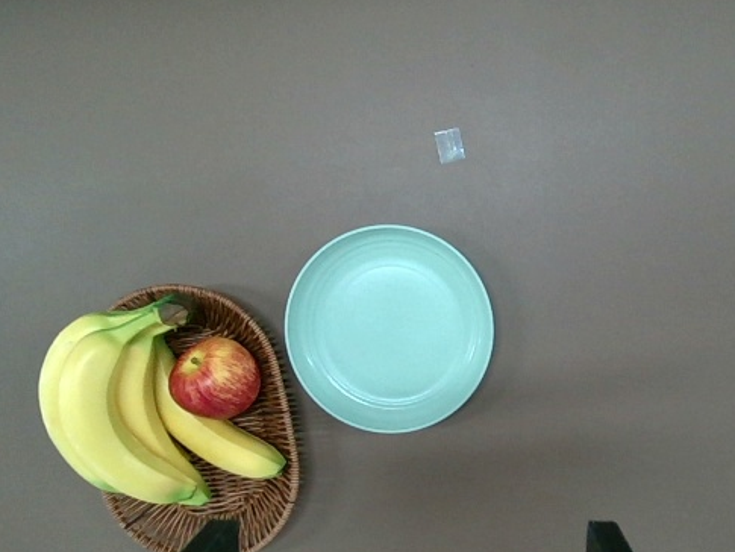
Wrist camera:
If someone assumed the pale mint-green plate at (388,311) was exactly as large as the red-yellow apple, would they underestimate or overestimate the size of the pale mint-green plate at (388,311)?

underestimate

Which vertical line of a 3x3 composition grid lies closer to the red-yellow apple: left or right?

left

